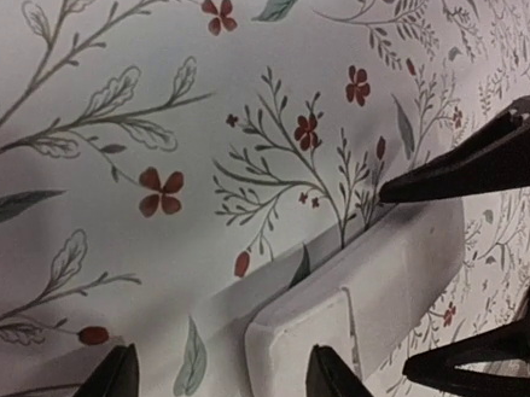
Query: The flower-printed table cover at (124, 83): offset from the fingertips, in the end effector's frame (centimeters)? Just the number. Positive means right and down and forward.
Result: -2.5, -6.1, 3.7
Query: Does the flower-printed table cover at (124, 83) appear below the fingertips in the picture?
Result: No.
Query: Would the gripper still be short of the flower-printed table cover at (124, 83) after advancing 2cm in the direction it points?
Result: Yes.
